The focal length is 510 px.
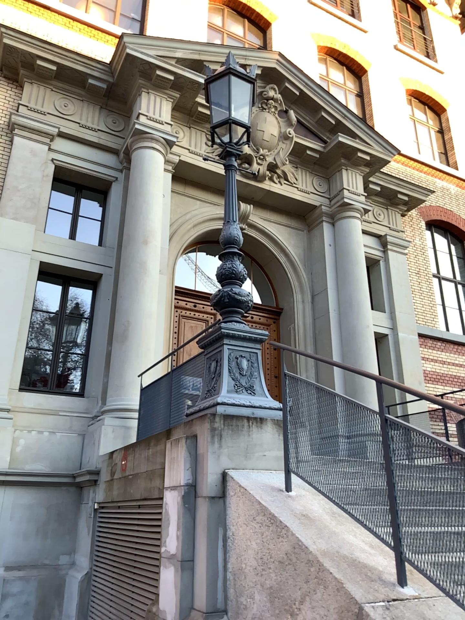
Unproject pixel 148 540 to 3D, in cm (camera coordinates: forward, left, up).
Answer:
(409, 67, -188)

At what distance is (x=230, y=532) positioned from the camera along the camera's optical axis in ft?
10.9

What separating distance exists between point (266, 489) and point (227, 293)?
1818 mm

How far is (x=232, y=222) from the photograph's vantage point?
4727mm

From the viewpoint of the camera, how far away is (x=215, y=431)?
3.67 m

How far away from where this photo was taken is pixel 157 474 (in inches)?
158

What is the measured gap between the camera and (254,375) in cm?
416

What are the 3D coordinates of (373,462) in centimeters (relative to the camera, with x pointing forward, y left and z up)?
(270, -74, -84)

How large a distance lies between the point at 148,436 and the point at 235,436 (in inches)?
51.4

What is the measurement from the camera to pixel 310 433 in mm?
3277

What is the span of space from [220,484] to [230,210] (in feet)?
7.91

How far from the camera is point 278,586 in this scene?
276cm

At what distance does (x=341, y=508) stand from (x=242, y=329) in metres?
1.77

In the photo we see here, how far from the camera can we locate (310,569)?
2545 millimetres

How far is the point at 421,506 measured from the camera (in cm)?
231

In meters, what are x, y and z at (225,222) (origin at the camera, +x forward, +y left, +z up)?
(4.71, 0.06, 0.74)

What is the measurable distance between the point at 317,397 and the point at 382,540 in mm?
951
